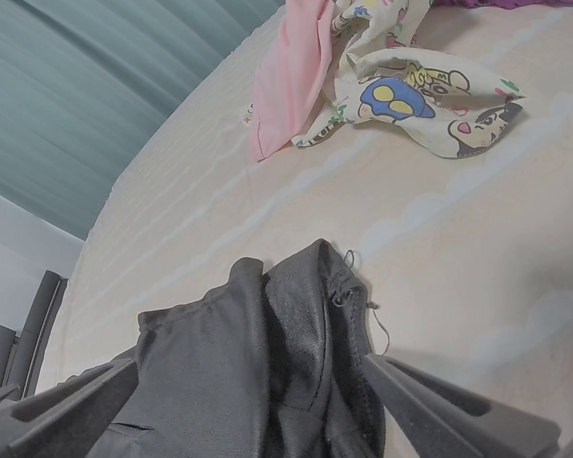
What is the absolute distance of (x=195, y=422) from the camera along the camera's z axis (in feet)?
0.378

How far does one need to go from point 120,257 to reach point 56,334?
55.7 cm

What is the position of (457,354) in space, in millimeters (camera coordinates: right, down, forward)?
(73, 50, 88)

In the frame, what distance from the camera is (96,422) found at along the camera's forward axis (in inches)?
1.94

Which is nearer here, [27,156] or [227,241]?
[227,241]

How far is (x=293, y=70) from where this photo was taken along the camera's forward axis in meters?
0.176

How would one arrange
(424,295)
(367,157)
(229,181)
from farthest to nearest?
(229,181) → (367,157) → (424,295)

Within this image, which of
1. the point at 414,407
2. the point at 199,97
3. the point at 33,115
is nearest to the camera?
the point at 414,407

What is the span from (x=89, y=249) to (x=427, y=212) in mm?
1120

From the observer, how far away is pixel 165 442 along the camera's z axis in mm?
122

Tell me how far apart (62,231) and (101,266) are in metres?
2.178

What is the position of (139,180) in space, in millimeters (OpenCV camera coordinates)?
(-474, -164, 709)

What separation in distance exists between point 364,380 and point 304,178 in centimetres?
14.7

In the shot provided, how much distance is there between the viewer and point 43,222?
1.686 meters

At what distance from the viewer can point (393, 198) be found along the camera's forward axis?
0.143 m

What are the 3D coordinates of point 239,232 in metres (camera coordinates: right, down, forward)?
(-0.041, 0.003, 0.216)

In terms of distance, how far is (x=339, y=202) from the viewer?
0.166 metres

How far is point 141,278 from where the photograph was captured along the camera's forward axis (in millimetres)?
311

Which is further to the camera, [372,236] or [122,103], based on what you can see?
[122,103]

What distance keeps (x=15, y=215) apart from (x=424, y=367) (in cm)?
287.8

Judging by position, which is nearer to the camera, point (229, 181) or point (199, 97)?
point (229, 181)

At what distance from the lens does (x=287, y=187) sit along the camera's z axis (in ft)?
0.677

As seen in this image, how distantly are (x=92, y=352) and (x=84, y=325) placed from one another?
0.147 meters
